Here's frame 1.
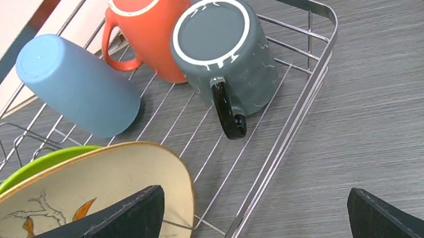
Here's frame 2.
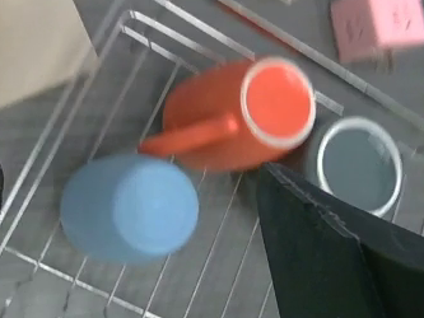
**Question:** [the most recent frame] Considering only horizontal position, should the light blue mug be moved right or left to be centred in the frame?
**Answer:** right

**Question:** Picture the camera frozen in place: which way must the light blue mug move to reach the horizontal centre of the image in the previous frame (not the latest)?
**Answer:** right

